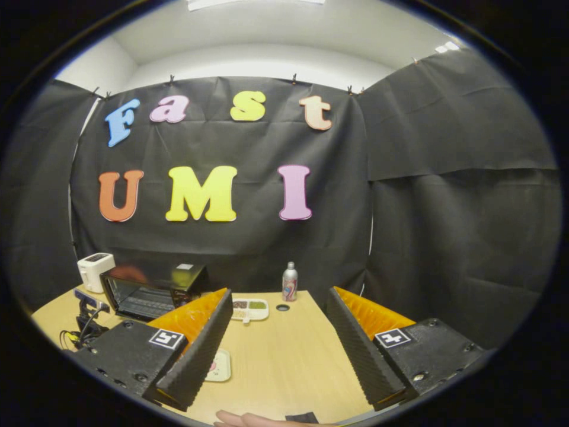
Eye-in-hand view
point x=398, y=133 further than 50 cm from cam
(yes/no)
yes
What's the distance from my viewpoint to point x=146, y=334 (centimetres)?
around 5.6 cm
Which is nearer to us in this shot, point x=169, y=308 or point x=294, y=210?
point x=169, y=308
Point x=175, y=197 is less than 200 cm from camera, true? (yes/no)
yes
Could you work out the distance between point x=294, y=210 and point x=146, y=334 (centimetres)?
around 95.4 cm
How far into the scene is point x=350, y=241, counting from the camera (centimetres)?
around 106.8 cm
